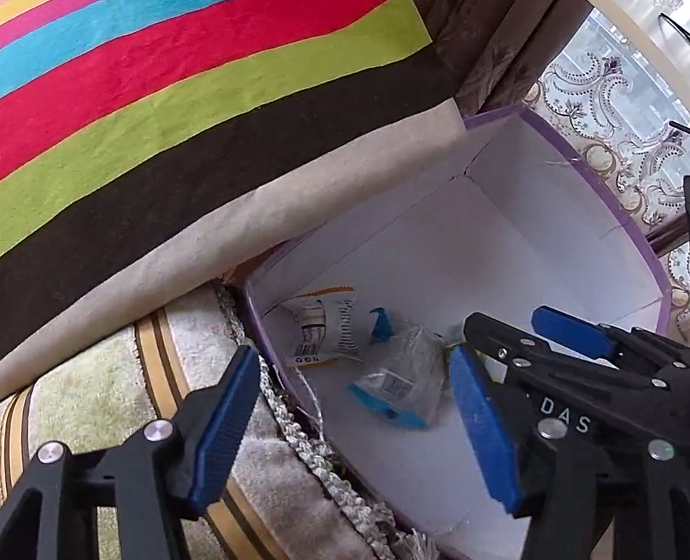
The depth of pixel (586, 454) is 6.5 cm.
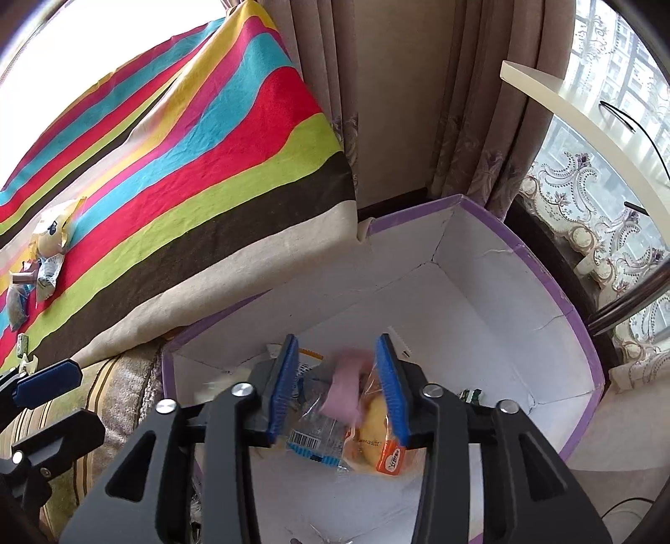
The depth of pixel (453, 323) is 27.0 cm.
